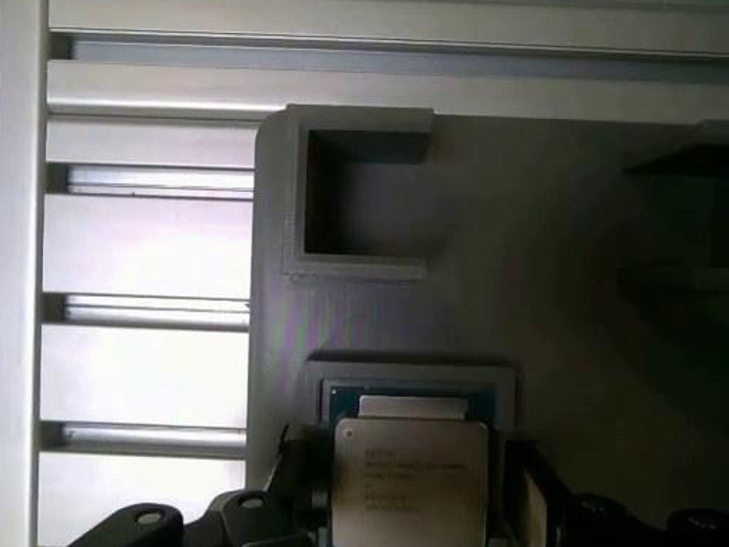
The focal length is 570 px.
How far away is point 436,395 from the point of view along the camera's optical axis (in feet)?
0.51

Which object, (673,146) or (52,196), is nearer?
(673,146)

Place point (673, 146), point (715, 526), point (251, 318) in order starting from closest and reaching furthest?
1. point (715, 526)
2. point (673, 146)
3. point (251, 318)

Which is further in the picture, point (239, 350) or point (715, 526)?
point (239, 350)

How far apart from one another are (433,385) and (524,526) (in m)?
0.04

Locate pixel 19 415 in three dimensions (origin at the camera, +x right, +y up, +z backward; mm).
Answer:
(-107, -44, -173)

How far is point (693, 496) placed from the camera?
166 mm

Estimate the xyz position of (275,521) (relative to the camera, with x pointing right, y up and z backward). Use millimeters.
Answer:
(-16, -44, -99)

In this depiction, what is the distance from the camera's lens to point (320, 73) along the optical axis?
0.559 ft

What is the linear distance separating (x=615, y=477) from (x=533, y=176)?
9.2cm

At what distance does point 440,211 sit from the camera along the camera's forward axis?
165 mm

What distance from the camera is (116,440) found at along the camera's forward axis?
6.90 inches

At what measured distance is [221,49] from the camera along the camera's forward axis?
0.17 m

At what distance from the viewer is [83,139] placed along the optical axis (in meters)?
0.17

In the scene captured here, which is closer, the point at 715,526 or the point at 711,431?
the point at 715,526

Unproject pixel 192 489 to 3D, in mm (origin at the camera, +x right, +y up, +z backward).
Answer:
(-53, -67, -173)

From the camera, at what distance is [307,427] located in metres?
0.16

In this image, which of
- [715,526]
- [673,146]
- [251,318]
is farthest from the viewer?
[251,318]

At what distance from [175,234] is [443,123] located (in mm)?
87

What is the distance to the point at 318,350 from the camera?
16.3cm

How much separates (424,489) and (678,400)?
80 millimetres

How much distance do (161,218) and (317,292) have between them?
0.05 meters

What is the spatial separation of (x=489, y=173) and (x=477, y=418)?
7.0cm
